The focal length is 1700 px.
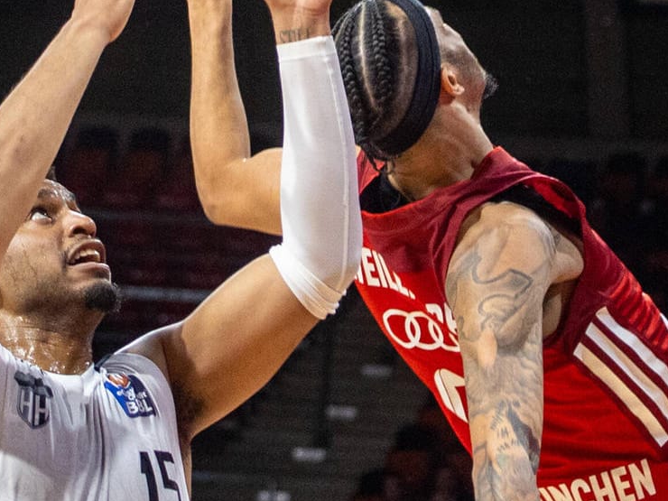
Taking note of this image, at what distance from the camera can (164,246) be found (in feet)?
57.9

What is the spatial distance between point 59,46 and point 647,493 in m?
1.97

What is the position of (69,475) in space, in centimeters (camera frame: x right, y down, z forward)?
(-48, 41, 306)

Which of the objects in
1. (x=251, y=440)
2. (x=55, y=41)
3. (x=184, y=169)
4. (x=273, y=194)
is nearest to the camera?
(x=55, y=41)

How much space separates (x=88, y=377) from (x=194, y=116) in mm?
904

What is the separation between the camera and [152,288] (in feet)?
53.6

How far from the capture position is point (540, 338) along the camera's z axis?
3.57 metres

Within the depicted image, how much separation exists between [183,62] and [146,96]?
1.97 ft

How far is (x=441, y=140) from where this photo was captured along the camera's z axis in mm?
3957

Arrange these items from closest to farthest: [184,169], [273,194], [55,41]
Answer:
[55,41]
[273,194]
[184,169]

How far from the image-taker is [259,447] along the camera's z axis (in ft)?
48.8

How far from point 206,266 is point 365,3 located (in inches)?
521

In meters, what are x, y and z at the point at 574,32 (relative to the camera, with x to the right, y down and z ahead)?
(2.76, -2.50, 19.64)

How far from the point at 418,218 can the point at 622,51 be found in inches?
627

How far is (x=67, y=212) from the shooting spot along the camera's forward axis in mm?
3318

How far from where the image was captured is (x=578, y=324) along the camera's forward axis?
13.0 ft

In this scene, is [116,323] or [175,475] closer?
[175,475]

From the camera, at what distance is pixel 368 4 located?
13.0ft

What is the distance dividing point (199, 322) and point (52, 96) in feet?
2.59

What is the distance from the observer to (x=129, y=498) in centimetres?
311

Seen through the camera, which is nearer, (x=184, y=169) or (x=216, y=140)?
(x=216, y=140)

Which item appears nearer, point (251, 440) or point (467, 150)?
point (467, 150)

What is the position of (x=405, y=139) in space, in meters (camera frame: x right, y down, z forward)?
(0.16, -0.25, 3.90)
